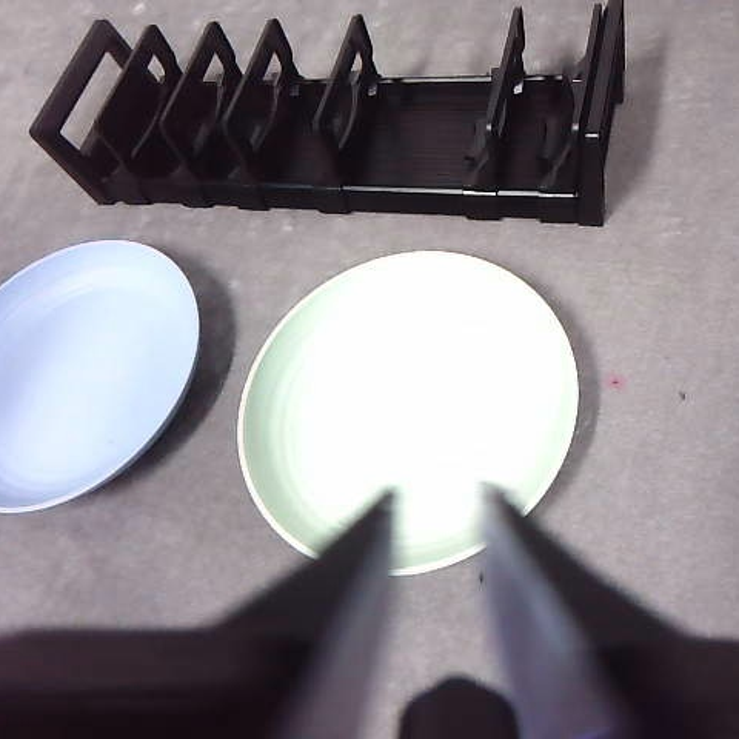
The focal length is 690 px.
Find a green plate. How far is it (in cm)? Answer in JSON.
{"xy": [405, 385], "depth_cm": 42.6}
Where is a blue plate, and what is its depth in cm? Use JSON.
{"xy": [70, 379], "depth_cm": 48.1}
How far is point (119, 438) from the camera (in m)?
0.451
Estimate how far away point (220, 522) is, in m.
0.412
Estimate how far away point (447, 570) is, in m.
0.371
